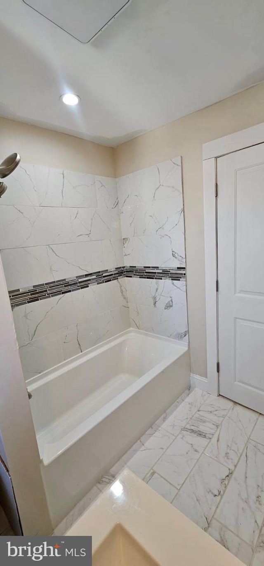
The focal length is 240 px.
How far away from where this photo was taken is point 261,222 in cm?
162

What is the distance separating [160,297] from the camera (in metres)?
2.31

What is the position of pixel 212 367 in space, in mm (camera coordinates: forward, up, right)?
(2080, -738, 704)

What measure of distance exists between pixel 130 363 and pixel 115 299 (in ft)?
2.24

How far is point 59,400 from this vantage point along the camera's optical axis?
6.29 feet

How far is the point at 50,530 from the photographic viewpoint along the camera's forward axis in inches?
48.0

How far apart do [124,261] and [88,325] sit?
77 cm

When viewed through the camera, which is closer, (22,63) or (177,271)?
(22,63)

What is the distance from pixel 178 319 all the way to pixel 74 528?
174 cm

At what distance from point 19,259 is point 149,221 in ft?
3.82

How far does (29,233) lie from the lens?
1773mm

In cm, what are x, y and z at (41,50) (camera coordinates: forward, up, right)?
(109, 106, -41)

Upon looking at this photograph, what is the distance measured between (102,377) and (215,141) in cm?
216

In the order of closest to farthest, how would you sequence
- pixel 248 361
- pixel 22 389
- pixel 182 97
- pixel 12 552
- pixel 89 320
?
pixel 12 552
pixel 22 389
pixel 182 97
pixel 248 361
pixel 89 320

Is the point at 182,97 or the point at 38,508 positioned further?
the point at 182,97

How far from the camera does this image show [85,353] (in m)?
2.20

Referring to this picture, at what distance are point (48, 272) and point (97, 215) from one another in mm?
720

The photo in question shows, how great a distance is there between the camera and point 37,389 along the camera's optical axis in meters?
1.80

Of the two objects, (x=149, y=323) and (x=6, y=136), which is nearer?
(x=6, y=136)

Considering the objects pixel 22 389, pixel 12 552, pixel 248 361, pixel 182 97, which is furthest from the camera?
pixel 248 361

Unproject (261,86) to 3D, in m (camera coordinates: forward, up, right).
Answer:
(1.47, 1.21, 0.80)

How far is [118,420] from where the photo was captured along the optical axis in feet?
5.08

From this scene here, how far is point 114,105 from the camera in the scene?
159 centimetres
